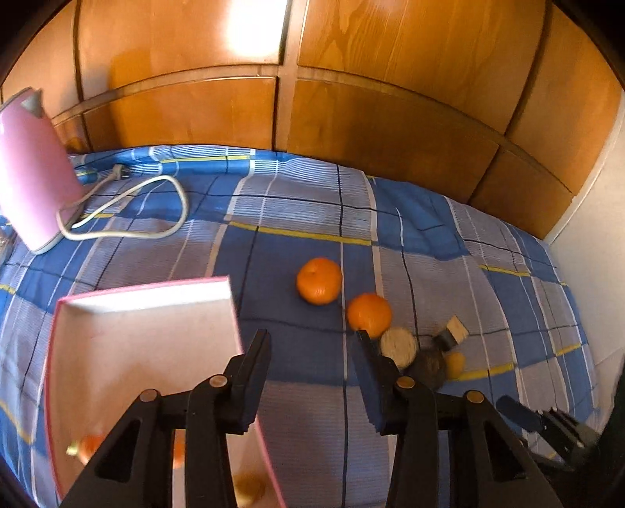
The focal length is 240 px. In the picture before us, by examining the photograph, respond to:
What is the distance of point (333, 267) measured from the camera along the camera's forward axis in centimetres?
21.4

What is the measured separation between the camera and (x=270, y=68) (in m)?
0.238

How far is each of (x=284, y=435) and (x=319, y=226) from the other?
0.219 metres

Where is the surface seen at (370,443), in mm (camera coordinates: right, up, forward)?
(48, -136, 150)

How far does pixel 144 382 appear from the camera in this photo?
0.144 metres

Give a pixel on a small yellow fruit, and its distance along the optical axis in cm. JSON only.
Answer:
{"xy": [455, 361], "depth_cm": 18.4}

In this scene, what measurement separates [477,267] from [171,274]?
371mm

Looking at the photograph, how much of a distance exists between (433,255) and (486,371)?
163mm

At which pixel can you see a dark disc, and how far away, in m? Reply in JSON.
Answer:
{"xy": [429, 367], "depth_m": 0.177}

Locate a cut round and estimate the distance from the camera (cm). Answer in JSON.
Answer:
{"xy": [398, 345], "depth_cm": 18.3}

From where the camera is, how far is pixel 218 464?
0.125ft

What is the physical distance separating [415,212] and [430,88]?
0.200 m

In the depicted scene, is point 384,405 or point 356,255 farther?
point 356,255

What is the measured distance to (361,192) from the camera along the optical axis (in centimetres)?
30.4

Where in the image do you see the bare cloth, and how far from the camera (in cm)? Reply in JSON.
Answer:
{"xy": [410, 218], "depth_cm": 30.9}

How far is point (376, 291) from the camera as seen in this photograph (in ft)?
0.794

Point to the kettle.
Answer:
[29,172]

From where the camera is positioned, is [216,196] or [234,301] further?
[216,196]

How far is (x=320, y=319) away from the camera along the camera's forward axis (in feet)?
0.701

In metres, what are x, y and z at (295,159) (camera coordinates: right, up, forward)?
(-0.024, 0.173, 0.341)

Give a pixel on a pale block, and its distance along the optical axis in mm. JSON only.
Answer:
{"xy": [455, 332], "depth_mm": 194}

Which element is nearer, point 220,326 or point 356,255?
point 220,326

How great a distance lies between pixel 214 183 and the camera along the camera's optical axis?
0.297 m
